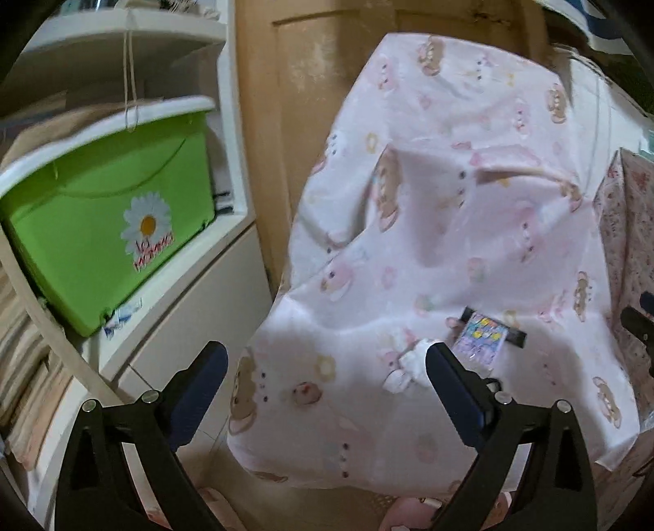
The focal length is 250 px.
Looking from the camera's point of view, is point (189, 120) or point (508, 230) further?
point (189, 120)

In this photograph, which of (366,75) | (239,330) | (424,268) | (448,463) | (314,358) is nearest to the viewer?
(448,463)

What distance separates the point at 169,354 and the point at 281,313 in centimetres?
24.2

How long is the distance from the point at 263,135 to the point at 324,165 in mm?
369

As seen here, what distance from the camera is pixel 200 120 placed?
0.368 meters

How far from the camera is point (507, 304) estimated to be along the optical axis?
0.916 ft

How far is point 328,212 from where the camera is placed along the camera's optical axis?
1.165ft

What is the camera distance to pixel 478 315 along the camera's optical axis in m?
0.262

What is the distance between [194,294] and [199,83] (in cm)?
46.5

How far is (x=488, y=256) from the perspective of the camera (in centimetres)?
25.1

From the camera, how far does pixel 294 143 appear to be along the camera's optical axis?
23.65 inches

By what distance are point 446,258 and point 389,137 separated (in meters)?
0.234

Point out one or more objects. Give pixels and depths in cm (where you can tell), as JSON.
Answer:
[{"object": "pink cartoon-print cloth", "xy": [450, 244], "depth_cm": 26.4}, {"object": "wooden door", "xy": [318, 82], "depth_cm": 49.0}, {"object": "white shelf", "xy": [196, 262], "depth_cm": 39.8}, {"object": "pink trash basket", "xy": [413, 512]}, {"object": "green storage box", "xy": [103, 212]}, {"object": "small red-and-white cap", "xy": [305, 392], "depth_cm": 22.9}]

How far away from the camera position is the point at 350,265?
9.86 inches

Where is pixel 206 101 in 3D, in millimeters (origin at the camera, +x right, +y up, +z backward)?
(-224, 323, -353)

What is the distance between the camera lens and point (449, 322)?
292mm

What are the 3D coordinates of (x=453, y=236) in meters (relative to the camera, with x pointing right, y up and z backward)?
(0.145, 0.041, -0.258)

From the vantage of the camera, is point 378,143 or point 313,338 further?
point 378,143
